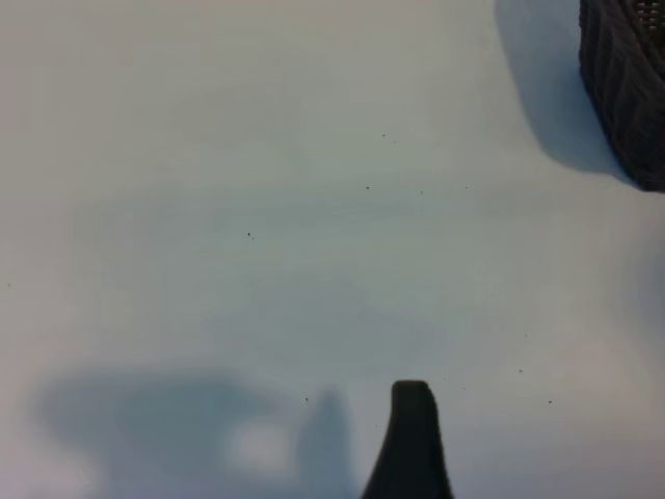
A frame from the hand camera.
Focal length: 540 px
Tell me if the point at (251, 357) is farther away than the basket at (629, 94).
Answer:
nope
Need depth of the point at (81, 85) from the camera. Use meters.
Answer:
around 0.306 meters
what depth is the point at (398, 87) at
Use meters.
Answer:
around 0.309 meters
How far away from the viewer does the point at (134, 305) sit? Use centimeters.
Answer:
around 23.2 centimeters
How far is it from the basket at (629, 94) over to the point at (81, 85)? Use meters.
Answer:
around 0.288 meters
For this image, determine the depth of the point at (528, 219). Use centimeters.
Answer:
around 25.8 centimeters
